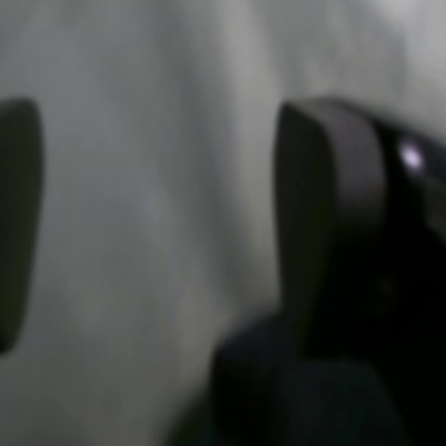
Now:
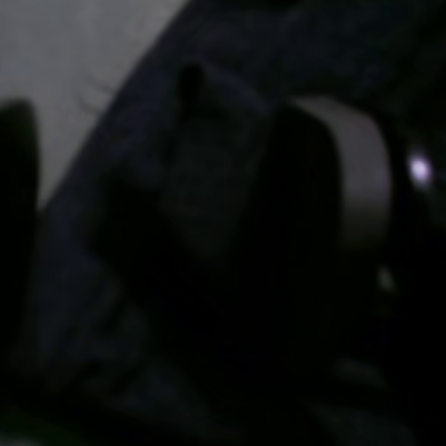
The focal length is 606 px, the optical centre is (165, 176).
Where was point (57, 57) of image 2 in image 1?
[163, 392]
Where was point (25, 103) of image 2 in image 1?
on the gripper
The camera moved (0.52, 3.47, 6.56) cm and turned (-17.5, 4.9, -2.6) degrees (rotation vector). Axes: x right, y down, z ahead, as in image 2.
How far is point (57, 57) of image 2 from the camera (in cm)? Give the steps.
Match in image 1: (163, 392)
Lens distortion: small
With the camera's turn undone = (163, 392) rotated by (17.5, -4.9, 2.6) degrees = (107, 197)
Shift in y = 197 - 57 = 140 px
Pixels from centre = 197 - 176 = 21 px
Depth = (focal length * move down - pixels from centre * move ahead) / shift = (606 * 3.47 - 21 * 6.56) / 140 = (2102.82 - 137.76) / 140 = 1965.06 / 140 = 14.0 cm
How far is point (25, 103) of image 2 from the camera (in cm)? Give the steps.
Match in image 1: it moves with the camera, so can't triangulate
Depth by eye: about 11.2 cm
